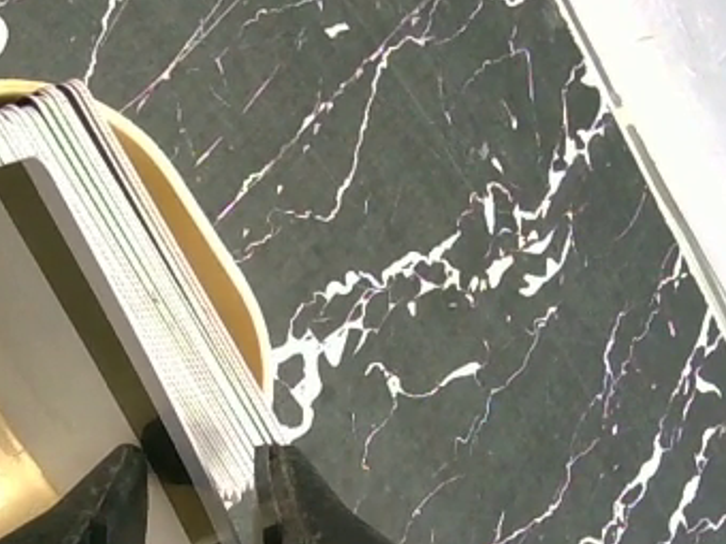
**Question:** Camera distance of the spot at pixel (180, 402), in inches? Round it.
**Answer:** The camera is 5 inches from the spot at pixel (180, 402).

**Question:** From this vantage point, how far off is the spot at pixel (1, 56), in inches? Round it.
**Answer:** Depth: 8 inches.

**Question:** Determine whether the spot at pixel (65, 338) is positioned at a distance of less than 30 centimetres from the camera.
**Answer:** yep

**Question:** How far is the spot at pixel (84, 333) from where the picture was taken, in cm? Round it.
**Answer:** Depth: 14 centimetres.

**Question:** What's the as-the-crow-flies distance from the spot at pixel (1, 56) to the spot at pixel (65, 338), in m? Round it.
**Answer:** Somewhere around 0.09 metres.

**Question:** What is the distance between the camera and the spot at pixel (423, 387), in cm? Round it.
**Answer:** Roughly 28 centimetres.

